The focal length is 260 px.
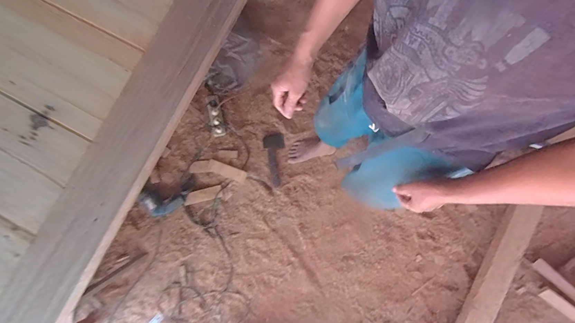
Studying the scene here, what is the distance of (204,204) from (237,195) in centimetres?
16.1

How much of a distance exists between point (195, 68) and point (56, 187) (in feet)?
1.106

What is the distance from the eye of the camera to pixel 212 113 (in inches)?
49.28

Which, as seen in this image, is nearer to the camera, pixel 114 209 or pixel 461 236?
pixel 114 209

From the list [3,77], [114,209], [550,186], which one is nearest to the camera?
[550,186]

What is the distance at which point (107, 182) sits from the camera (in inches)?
19.04

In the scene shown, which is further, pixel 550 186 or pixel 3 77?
pixel 3 77

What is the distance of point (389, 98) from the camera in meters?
0.339

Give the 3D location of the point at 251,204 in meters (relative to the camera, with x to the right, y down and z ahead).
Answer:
(-0.174, 0.208, 1.276)

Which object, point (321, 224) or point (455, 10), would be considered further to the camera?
point (321, 224)

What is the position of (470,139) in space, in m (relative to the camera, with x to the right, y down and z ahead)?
(0.260, -0.032, 0.372)

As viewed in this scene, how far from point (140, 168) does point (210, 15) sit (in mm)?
321

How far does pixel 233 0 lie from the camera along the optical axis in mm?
510

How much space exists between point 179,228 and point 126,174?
843 mm

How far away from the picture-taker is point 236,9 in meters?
0.521

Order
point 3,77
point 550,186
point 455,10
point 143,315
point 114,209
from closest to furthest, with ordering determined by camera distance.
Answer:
point 455,10
point 550,186
point 114,209
point 3,77
point 143,315

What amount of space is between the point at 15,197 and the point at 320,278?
1.107 meters

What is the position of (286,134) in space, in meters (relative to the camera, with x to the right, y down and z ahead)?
(-0.006, -0.134, 1.310)

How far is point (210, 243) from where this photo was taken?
4.074 feet

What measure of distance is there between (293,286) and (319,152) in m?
0.636

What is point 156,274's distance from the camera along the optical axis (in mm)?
1194

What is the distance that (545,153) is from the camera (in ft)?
1.104

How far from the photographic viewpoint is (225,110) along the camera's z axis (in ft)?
4.233
